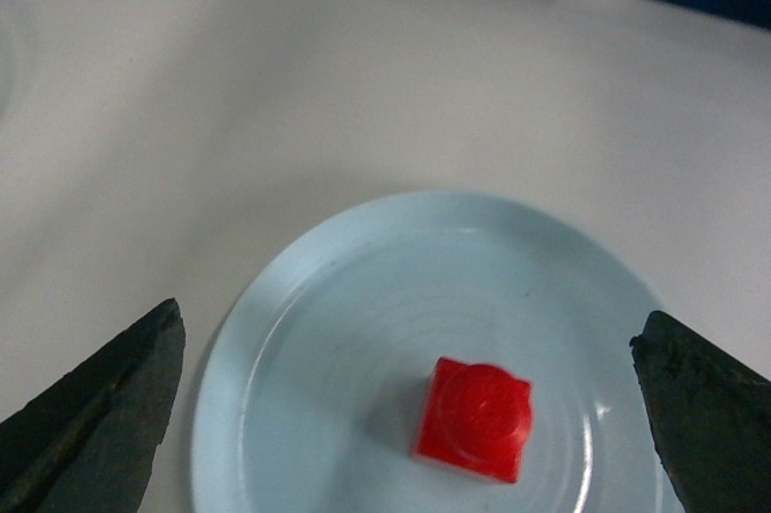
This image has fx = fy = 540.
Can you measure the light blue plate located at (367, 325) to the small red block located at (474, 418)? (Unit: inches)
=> about 3 in
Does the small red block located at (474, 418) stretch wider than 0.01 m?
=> yes
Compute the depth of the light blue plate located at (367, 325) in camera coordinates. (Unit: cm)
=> about 22 cm
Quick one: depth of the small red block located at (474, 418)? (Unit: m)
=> about 0.15 m
